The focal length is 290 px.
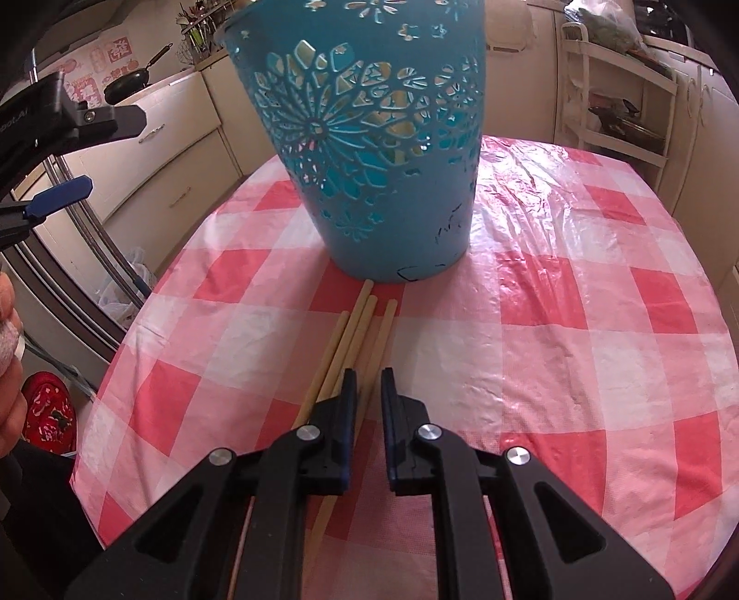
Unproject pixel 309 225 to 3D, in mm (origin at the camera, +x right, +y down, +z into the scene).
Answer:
(-48, -68, 221)

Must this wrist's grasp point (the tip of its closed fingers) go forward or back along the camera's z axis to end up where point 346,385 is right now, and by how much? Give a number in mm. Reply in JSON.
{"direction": "back", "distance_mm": 19}

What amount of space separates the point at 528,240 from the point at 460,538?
18.0 centimetres

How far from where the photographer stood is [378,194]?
114 millimetres

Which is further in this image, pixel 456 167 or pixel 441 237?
pixel 441 237

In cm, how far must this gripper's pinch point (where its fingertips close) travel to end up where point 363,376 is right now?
0.7

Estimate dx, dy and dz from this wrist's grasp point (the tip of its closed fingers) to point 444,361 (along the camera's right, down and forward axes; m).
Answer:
(0.035, -0.012, 0.001)

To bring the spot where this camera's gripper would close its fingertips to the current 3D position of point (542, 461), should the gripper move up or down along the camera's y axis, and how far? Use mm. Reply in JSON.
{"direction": "down", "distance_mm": 27}

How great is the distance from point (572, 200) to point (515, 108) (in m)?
0.864

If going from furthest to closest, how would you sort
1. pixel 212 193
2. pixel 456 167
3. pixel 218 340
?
pixel 212 193
pixel 218 340
pixel 456 167

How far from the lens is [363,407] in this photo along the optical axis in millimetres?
123

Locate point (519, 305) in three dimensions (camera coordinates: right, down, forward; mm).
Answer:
(82, -2, 140)

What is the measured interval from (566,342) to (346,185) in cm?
13.0

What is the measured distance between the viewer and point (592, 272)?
0.462 feet

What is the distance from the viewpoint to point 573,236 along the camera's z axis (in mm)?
162

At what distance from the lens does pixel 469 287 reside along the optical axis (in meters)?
0.154

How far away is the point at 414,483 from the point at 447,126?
0.124 meters

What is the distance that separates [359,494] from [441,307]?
0.101 meters

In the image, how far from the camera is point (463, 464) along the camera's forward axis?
65 mm

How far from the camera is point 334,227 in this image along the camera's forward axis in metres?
0.142

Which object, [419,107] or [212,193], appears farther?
[212,193]

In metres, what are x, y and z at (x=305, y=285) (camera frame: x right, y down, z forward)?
(-0.041, -0.015, 0.179)

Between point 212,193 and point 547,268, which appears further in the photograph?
point 212,193

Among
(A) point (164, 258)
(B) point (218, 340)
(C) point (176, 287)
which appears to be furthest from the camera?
(A) point (164, 258)

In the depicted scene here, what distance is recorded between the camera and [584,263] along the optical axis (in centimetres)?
14.6

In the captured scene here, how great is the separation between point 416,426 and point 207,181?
4.681 feet

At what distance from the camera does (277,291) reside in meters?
0.180
